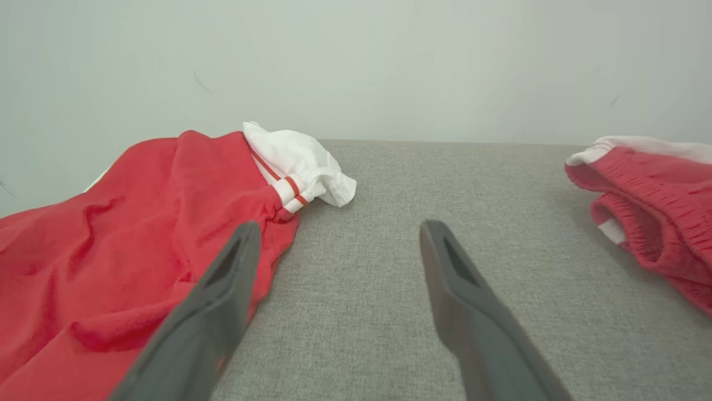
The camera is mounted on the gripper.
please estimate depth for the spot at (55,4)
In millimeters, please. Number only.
559
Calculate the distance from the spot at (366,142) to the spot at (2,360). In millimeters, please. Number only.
344
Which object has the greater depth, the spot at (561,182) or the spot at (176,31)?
spot at (176,31)
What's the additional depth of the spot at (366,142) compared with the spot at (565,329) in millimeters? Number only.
224
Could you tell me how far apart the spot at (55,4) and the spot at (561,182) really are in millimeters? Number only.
705
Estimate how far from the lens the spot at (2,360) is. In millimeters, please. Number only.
168
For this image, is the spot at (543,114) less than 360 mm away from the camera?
no
